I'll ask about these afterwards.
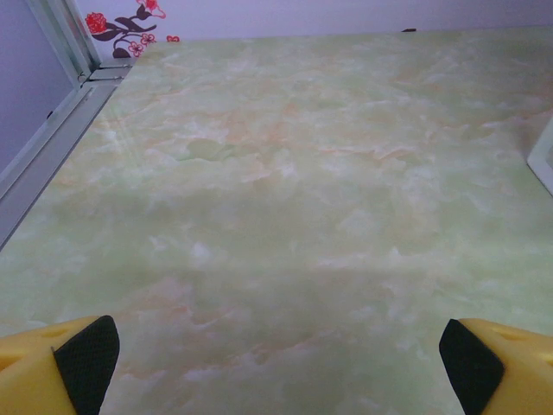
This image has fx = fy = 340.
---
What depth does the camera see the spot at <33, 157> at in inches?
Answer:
Approximately 12.5 in
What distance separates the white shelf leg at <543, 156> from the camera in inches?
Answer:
Approximately 9.2 in
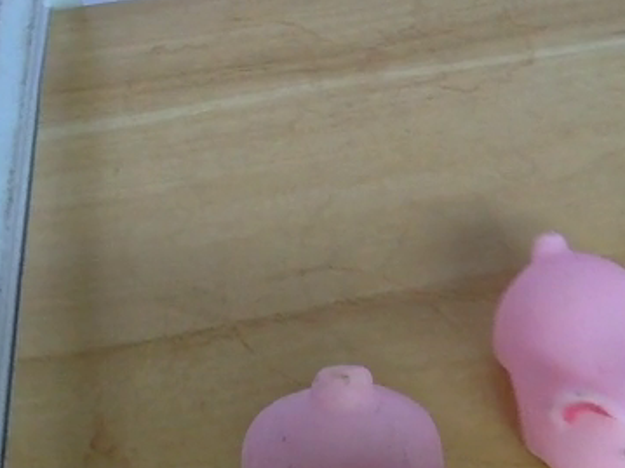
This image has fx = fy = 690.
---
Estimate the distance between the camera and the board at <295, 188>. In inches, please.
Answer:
Approximately 6.8 in
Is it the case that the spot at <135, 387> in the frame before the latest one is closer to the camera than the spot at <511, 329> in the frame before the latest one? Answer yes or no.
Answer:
No
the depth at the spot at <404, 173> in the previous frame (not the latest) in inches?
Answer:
Approximately 9.4 in
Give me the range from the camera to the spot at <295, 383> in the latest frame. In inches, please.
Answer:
Approximately 5.5 in
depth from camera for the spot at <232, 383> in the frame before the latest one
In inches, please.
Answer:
Approximately 6.1 in
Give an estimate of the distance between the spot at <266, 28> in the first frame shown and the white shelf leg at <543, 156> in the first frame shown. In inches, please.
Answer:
Approximately 12.4 in
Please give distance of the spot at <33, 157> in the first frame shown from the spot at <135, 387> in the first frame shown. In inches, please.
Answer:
Approximately 10.4 in
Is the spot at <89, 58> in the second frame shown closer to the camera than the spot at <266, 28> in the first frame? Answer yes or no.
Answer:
Yes
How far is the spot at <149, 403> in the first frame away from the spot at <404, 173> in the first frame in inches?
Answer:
Approximately 8.1 in
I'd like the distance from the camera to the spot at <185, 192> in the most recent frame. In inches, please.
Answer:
Approximately 6.8 in
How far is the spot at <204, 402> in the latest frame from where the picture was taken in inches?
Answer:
Approximately 5.5 in
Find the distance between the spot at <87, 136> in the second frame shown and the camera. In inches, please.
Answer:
Approximately 7.4 in
